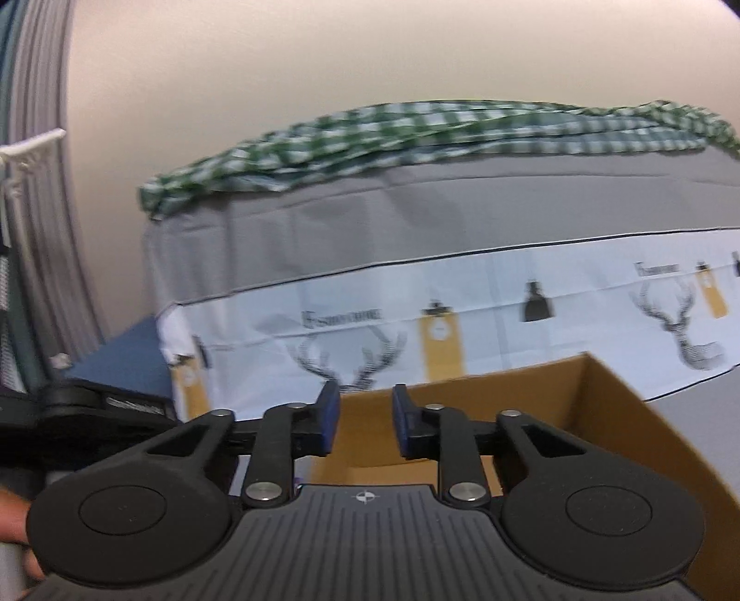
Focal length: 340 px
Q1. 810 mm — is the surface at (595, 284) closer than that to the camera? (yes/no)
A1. yes

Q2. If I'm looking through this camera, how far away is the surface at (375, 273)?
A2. 551 mm

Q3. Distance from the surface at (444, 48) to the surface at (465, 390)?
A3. 737 mm

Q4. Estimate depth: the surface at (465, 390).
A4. 322 mm

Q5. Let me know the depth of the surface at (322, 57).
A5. 621 mm

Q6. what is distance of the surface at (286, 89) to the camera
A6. 646 mm

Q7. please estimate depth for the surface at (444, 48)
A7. 608 mm

